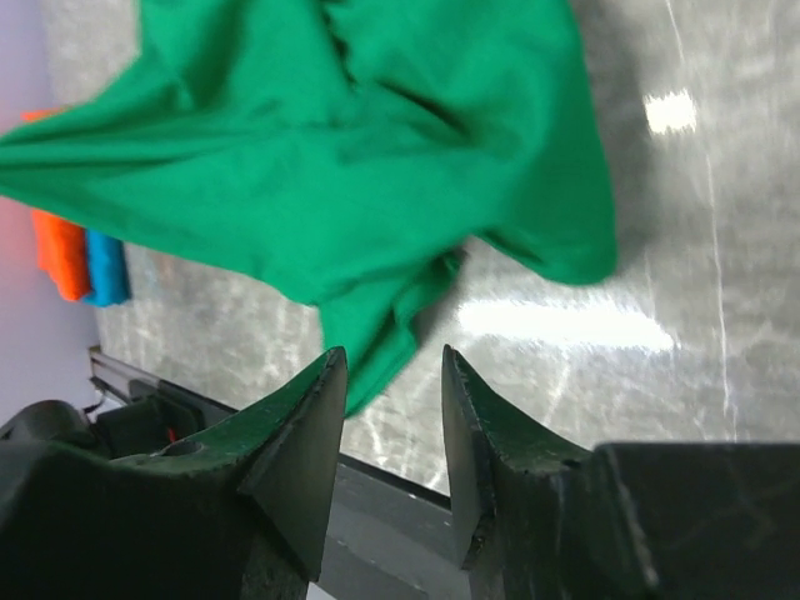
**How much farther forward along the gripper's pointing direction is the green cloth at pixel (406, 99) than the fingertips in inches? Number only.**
4.9

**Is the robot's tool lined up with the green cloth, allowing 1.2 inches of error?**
Yes.

